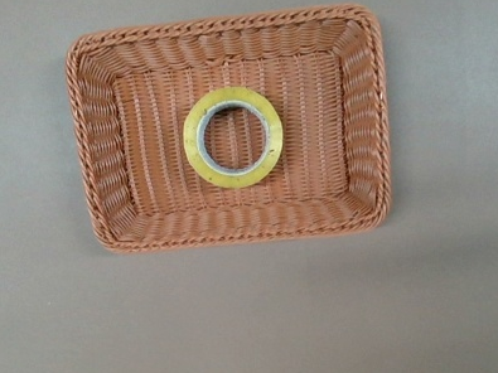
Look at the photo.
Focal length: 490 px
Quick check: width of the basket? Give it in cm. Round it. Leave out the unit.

24

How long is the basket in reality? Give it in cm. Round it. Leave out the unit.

34

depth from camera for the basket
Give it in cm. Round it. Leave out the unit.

57

